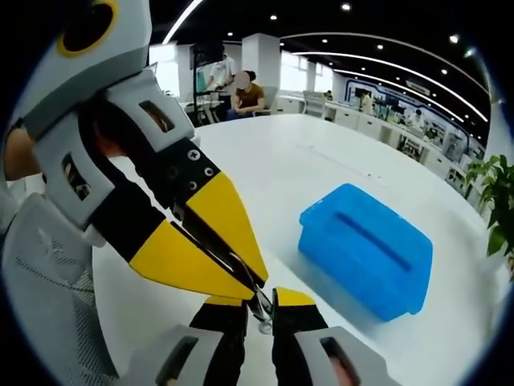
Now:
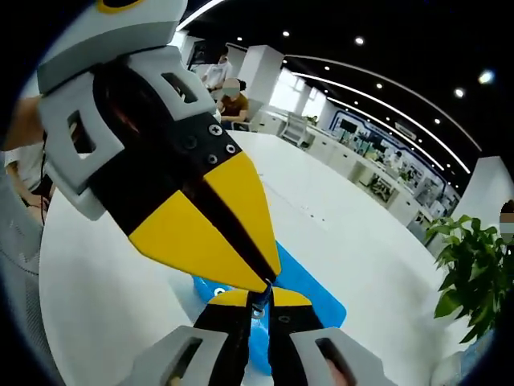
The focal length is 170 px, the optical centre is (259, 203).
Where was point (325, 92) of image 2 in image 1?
[330, 64]
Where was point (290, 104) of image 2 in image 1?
[300, 84]
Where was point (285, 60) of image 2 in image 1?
[282, 43]
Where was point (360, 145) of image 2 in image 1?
[379, 110]
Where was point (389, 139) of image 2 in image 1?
[404, 99]
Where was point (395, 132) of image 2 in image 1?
[409, 90]
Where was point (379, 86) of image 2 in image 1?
[380, 47]
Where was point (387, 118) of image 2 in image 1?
[397, 78]
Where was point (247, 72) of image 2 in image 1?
[250, 63]
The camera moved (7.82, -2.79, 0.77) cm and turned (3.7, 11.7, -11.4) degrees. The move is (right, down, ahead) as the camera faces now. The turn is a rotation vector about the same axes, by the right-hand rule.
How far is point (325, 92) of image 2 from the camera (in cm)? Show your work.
Match in image 1: (330, 64)
Lens distortion: too large to triangulate
Depth ≈ 457.7 cm
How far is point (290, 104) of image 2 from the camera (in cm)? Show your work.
Match in image 1: (300, 84)
Lens distortion: too large to triangulate
Depth ≈ 460.9 cm
